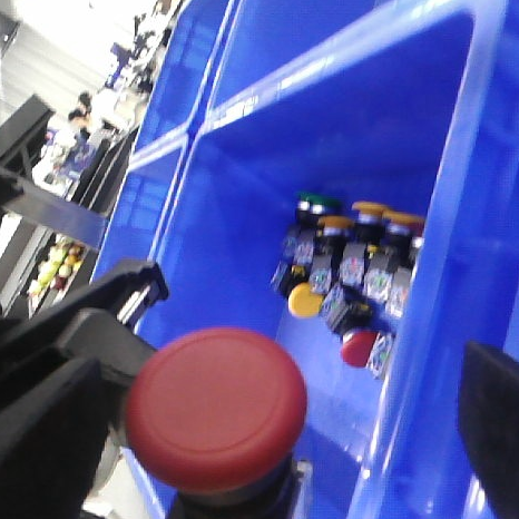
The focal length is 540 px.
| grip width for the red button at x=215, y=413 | 4.2 cm |
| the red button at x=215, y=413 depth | 12.4 cm |
